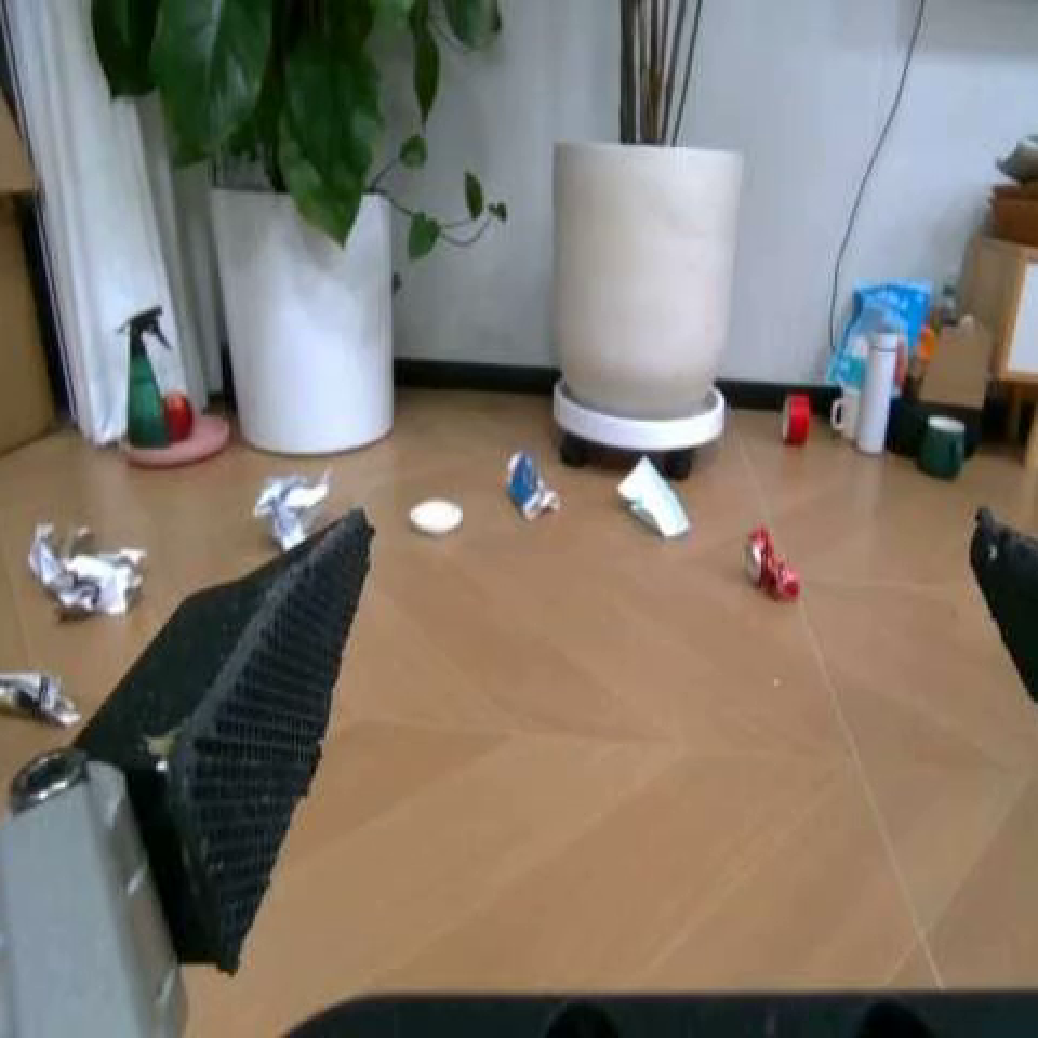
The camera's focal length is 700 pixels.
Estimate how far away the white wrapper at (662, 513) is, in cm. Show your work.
Real span ≈ 15.0 cm
Opposite edges: (629, 474), (681, 535)
Span in the image = √((681 − 629)² + (535 − 474)²) = 80 px
Distance = focal length × real span ÷ span in the image = 700 × 15.0 ÷ 80 = 131.2 cm
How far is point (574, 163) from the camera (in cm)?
137.7
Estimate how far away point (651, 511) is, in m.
1.306
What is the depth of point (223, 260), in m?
1.454
